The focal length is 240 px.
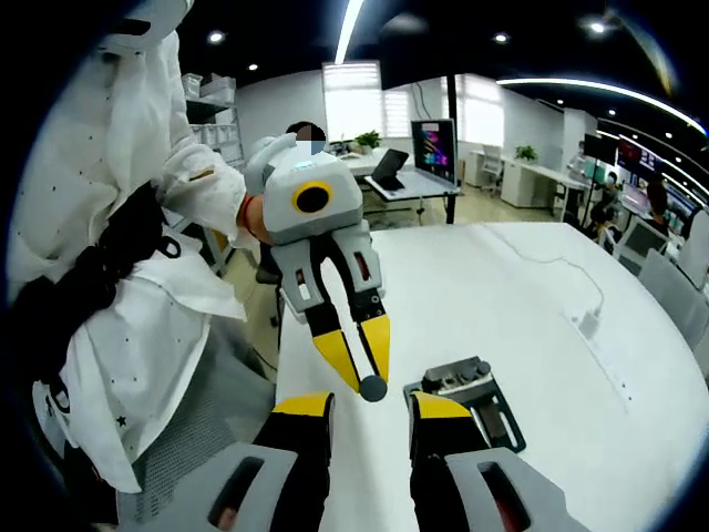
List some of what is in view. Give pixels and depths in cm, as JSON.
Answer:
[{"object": "stopper", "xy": [373, 388], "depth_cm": 14.1}]

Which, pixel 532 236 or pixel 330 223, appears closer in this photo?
pixel 330 223

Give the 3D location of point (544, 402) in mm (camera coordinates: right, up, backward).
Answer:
(271, -182, -242)

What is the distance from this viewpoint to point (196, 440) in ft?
0.534

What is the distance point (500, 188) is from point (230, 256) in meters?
4.192

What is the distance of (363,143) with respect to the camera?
8.609ft

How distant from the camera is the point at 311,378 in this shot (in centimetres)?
32.1

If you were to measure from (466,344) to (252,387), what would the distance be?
1.111ft

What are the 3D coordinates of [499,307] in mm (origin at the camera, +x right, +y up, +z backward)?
(269, -51, -415)

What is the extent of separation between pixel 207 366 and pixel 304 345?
0.170 m

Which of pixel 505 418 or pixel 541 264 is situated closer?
pixel 505 418

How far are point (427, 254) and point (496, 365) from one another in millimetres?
341

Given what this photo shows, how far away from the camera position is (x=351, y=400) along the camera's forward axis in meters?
0.292

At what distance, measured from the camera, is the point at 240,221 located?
0.248 m

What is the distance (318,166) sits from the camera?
142 mm

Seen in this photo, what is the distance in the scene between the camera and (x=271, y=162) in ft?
0.499

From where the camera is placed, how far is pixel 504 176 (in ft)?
9.958

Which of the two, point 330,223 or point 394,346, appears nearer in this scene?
point 330,223
